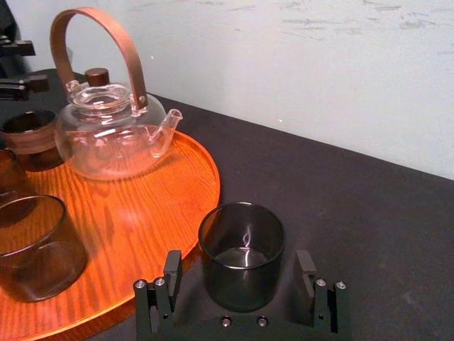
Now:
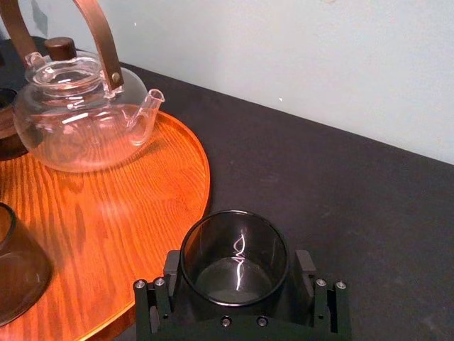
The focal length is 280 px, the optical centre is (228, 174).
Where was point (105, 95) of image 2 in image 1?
[132, 114]
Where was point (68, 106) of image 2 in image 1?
[101, 123]
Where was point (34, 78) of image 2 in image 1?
[74, 100]
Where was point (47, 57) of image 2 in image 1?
[86, 83]
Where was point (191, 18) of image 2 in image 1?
[202, 52]
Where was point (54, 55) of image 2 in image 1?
[91, 82]
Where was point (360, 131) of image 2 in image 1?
[351, 146]
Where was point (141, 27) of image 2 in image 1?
[157, 60]
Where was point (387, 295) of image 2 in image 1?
[373, 277]
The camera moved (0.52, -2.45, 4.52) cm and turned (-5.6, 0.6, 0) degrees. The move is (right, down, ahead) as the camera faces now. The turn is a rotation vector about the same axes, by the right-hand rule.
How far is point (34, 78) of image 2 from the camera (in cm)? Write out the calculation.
In image 1: (74, 100)
Lens distortion: small
With the camera's turn undone = (74, 100) rotated by (5.6, -0.6, 0) degrees = (65, 69)
Shift in x = 65 − 34 = 31 px
Pixels from centre = 65 − 228 = -163 px
Depth = (focal length × move right − pixels from centre × move ahead) ÷ shift = (280 × 0.52 − (-163) × 4.52) ÷ 31 = (145.6 − (-736.76)) ÷ 31 = 882.36 ÷ 31 = 28.5 cm
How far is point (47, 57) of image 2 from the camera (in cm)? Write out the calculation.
In image 1: (86, 83)
Lens distortion: small
With the camera's turn undone = (86, 83) rotated by (5.6, -0.6, 0) degrees = (77, 51)
Shift in x = 77 − 47 = 30 px
Pixels from centre = 77 − 228 = -151 px
Depth = (focal length × move right − pixels from centre × move ahead) ÷ shift = (280 × 0.52 − (-151) × 4.52) ÷ 30 = (145.6 − (-682.52)) ÷ 30 = 828.12 ÷ 30 = 27.6 cm
